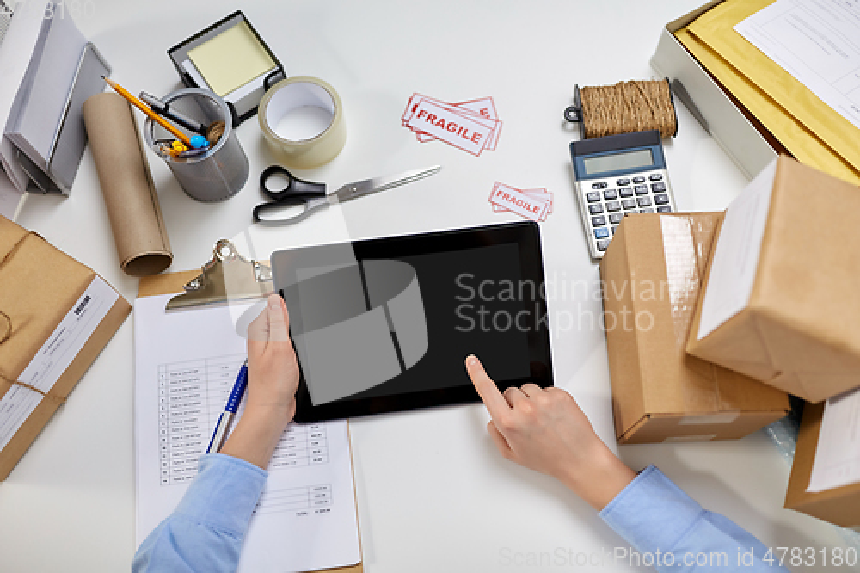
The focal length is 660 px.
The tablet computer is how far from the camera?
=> 60.4 cm
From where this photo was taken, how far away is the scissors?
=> 65.6 cm
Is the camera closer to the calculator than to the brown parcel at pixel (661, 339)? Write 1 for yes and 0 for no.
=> 0
